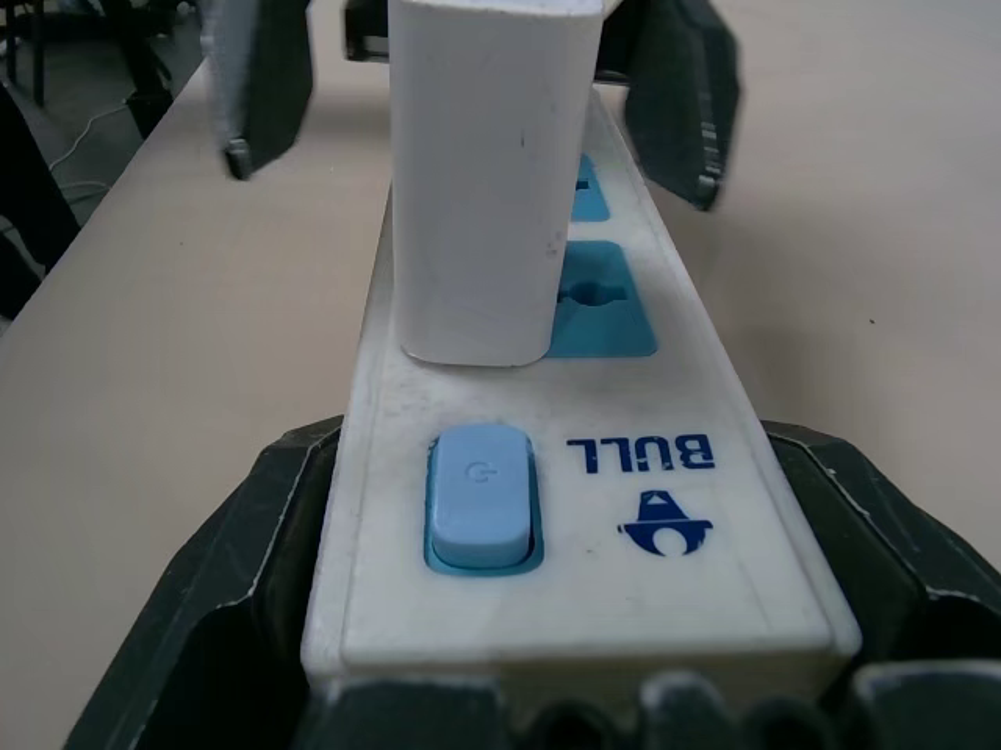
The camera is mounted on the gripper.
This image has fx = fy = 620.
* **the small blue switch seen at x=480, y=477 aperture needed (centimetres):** 1.1
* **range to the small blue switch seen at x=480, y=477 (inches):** 2.6
